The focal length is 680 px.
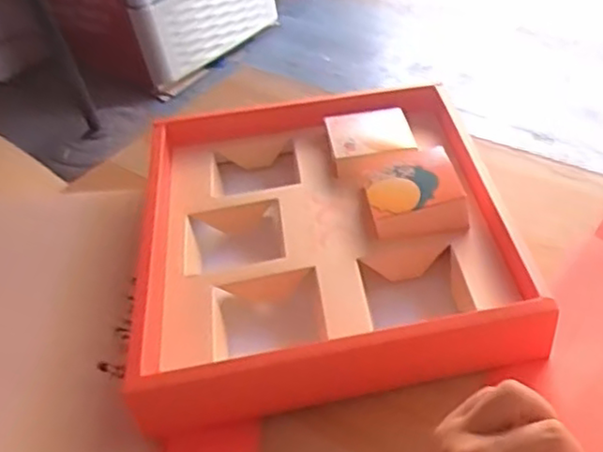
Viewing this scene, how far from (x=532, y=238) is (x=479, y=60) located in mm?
2010

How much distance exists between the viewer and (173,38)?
96.90 inches

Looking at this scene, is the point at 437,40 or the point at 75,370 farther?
the point at 437,40

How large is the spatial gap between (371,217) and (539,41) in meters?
2.279

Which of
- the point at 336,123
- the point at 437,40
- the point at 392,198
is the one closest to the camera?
the point at 392,198

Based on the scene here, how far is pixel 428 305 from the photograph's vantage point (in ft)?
2.004

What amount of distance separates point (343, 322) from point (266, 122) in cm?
28.1

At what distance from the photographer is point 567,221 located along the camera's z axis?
0.634m

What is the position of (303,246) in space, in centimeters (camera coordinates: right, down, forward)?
(0.6, 1.8, 63.4)

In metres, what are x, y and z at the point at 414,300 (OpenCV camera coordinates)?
(0.106, 0.068, 0.613)

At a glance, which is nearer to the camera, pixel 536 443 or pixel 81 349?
pixel 536 443

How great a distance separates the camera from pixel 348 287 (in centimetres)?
58.8

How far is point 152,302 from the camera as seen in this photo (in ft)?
1.907

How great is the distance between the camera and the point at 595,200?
652 millimetres

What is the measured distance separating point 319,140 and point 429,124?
121 mm

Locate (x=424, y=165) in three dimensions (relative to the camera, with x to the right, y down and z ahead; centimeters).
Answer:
(12.1, -5.9, 64.4)

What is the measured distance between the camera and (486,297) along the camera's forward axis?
1.843ft

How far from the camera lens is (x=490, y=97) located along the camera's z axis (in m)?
2.200

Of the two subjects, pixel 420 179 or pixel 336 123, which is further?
pixel 336 123

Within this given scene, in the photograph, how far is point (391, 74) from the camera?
2.450 metres

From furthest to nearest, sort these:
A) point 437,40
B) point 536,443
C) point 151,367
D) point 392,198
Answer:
point 437,40 → point 392,198 → point 151,367 → point 536,443

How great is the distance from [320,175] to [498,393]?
384mm

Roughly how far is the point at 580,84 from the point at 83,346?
6.529 ft
